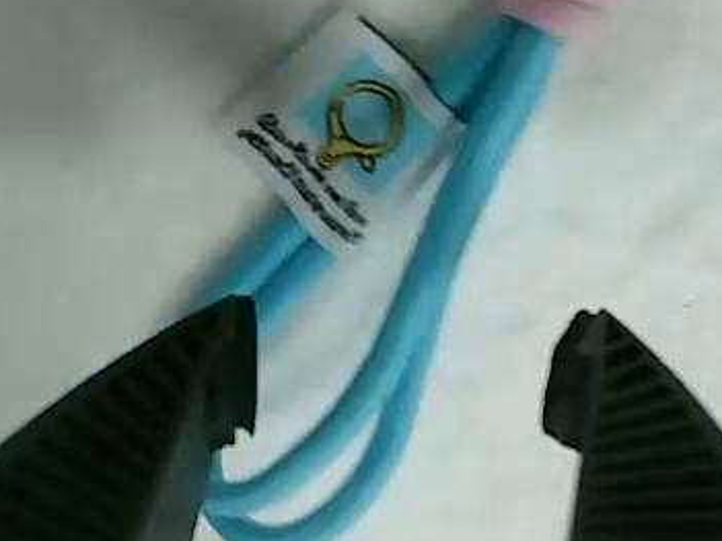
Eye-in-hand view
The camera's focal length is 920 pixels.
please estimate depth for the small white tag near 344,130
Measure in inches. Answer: Around 5.8in.
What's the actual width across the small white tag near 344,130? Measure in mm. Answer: 29mm, roughly.
